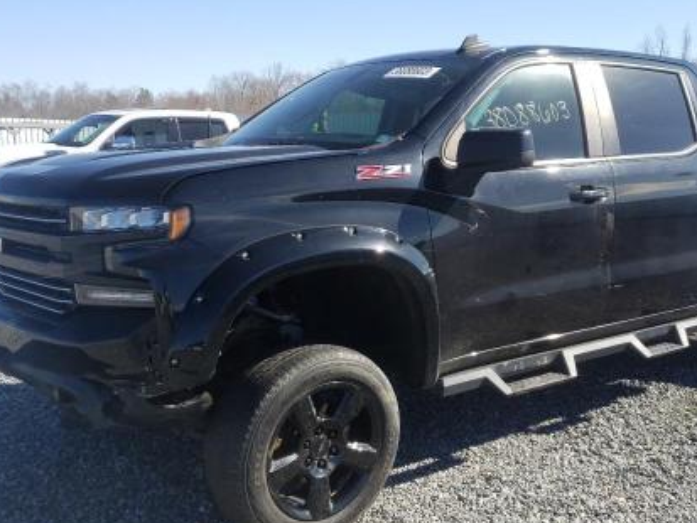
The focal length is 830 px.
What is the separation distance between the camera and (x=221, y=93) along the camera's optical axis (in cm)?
4897

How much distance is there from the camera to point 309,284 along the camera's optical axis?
3.78 meters

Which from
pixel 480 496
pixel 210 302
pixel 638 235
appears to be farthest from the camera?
pixel 638 235

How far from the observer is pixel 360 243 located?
340 cm

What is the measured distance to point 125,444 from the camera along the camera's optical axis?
444 cm

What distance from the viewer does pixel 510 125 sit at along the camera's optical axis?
13.6 feet

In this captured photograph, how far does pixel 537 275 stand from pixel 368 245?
1.08 m

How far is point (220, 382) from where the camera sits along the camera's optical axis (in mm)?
3583

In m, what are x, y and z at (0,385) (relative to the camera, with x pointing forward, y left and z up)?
(5.53, 2.25, -0.81)

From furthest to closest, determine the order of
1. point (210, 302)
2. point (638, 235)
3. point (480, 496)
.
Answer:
point (638, 235) > point (480, 496) > point (210, 302)

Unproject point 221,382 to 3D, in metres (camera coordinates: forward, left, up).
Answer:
(3.58, 0.54, -0.52)

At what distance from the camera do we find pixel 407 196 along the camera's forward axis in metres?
3.62

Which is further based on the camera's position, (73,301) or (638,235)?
(638,235)

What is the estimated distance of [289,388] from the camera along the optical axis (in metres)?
3.26

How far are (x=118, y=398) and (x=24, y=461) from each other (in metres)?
1.45

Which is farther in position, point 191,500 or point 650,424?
point 650,424

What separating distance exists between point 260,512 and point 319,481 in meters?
0.29

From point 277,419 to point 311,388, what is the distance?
0.18 metres

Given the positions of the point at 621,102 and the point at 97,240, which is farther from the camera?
the point at 621,102

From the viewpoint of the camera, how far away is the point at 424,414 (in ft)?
16.3

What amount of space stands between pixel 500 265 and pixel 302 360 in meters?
1.13

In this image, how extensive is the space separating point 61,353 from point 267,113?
2.16 m

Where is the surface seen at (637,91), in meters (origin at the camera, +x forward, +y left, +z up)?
(4.83, -1.70, 1.00)
